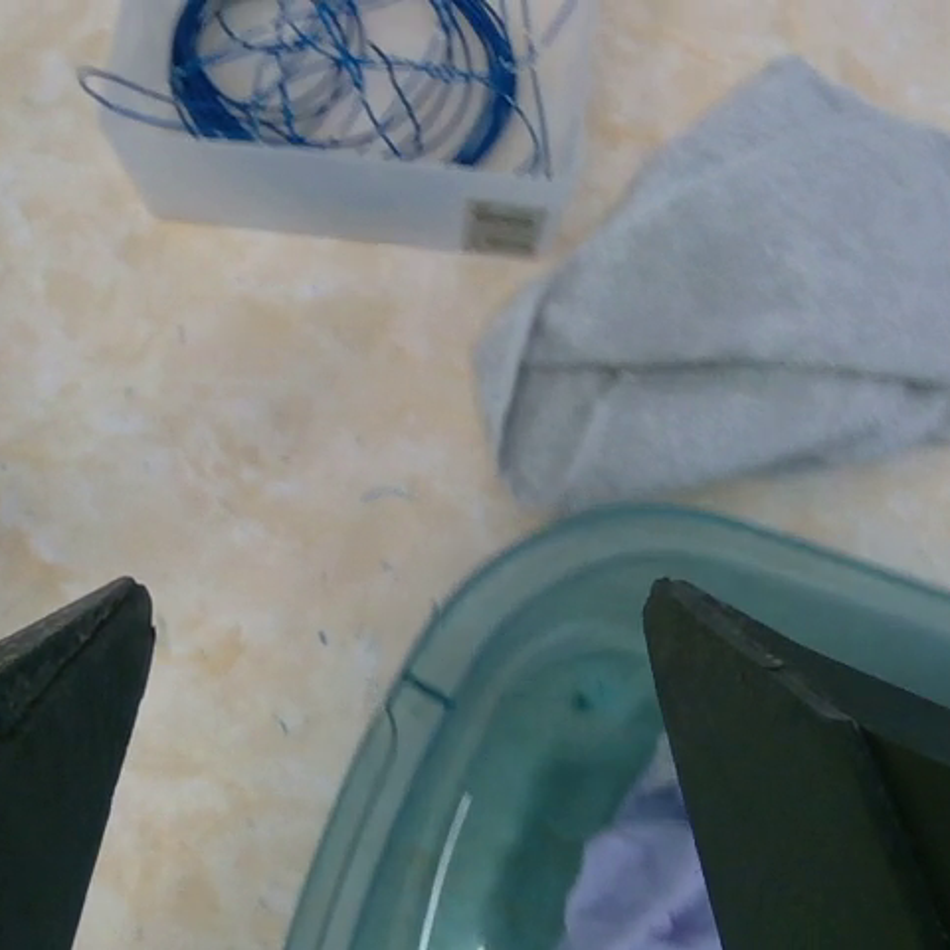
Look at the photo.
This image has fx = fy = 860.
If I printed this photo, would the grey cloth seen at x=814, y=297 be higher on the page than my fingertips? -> Yes
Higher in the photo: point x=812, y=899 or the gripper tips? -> The gripper tips
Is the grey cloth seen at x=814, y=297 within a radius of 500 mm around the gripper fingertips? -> Yes
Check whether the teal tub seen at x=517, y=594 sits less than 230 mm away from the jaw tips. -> Yes
